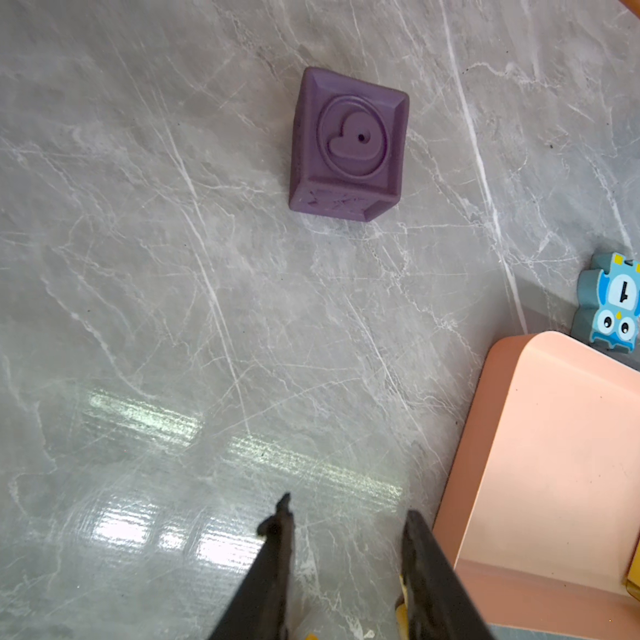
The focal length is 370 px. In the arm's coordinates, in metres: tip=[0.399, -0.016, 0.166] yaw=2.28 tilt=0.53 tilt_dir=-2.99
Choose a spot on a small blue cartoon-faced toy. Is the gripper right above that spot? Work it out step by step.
Small blue cartoon-faced toy: pixel (615, 304)
Spot straight below the gripper: (285, 401)
Gap right in the picture ≈ 0.256 m
Gap up in the picture ≈ 0.059 m
Picture right, in the arm's axes = (cos(yaw), sin(yaw)) = (cos(2.28), sin(2.28)) = (-0.651, 0.759)
Picture up, in the arm's axes = (-sin(yaw), cos(yaw)) = (-0.759, -0.651)
Move = gap right * picture right + gap up * picture up = 0.256 * (-0.651, 0.759) + 0.059 * (-0.759, -0.651) = (-0.211, 0.156) m
Target = tip + move = (0.399, -0.016) + (-0.211, 0.156) = (0.188, 0.140) m
Length of the move = sqrt((-0.211)^2 + 0.156^2) = 0.262 m
Lined up (within 0.02 m)? 0.262 >= 0.02, so no
